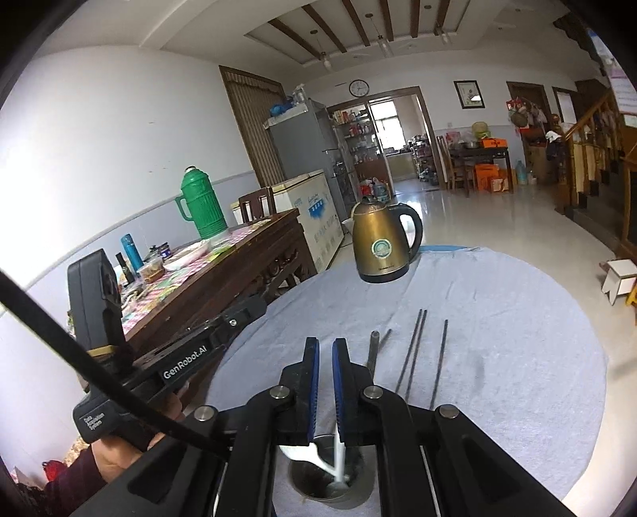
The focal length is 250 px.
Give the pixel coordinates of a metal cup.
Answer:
[358,493]

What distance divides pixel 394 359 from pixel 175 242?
5.380 feet

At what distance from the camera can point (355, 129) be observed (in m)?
3.943

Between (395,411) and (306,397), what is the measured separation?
3.0 centimetres

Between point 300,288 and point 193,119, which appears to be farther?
point 193,119

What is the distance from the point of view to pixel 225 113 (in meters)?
1.971

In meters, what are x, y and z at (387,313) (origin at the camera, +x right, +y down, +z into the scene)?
(0.147, 0.075, 0.539)

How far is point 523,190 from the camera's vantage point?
9.194 feet

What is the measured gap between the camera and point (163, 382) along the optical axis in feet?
0.326

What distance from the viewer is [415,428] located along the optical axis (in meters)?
0.065

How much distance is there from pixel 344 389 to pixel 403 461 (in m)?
0.038

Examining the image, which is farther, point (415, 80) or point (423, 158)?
point (423, 158)

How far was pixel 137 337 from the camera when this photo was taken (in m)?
0.380

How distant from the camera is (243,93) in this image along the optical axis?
221.5 centimetres

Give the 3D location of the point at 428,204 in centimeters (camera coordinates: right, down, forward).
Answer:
(158.4, -113.2, 328.3)

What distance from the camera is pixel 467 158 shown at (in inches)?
123.05

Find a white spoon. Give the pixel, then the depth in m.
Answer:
(303, 453), 0.210 m

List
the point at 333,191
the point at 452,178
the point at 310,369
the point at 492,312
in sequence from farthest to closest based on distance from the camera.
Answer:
the point at 452,178 → the point at 333,191 → the point at 492,312 → the point at 310,369

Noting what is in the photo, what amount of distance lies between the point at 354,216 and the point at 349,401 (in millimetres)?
613

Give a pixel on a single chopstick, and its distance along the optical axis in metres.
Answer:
(440,366), 0.364 metres

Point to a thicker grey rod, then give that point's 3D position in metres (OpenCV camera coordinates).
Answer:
(373,350), at (0.098, 0.134, 0.449)
